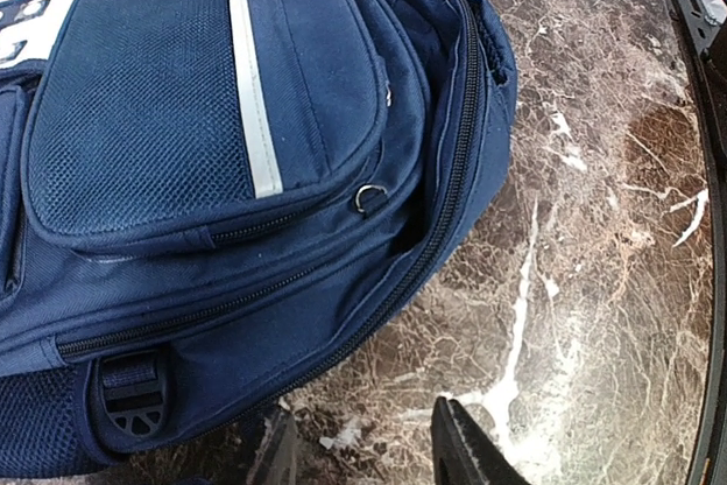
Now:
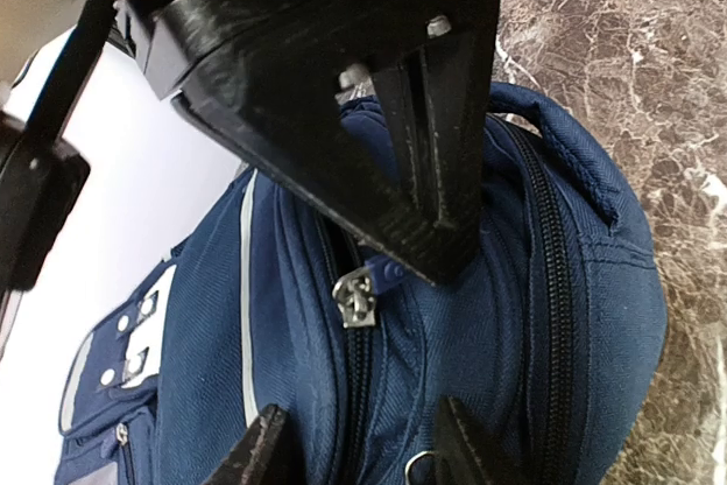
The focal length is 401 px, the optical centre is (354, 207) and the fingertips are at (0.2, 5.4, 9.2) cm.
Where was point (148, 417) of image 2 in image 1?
[19, 96]
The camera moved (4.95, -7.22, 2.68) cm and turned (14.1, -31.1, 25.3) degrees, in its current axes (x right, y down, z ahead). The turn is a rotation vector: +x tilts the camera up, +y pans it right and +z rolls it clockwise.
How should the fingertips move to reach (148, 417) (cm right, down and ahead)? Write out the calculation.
Match in image 1: (19, 96)
Lens distortion: too large to triangulate
Estimated depth ≈ 18.6 cm
Right of the camera ≈ -11.8 cm
Down from the camera ≈ 12.0 cm
From the fingertips = (right, down, depth) - fingertips = (-11.8, 12.0, 18.6) - (0.2, 5.4, 9.2) = (-12.0, 6.6, 9.4) cm
Between the fingers? no
